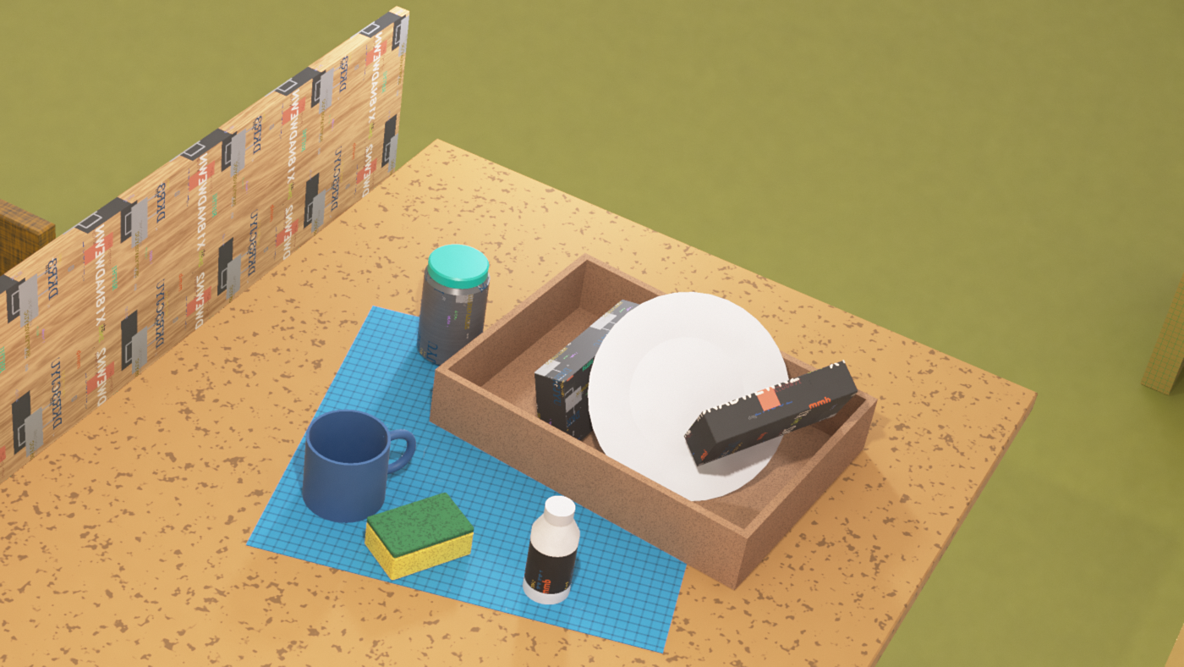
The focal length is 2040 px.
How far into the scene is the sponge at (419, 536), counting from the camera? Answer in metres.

2.08

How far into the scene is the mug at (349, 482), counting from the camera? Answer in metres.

2.10

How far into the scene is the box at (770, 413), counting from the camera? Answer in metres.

2.16

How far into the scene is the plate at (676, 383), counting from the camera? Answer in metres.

2.25

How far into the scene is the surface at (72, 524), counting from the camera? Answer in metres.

2.09

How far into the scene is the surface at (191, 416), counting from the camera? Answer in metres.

2.24

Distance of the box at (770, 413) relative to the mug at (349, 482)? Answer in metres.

0.45

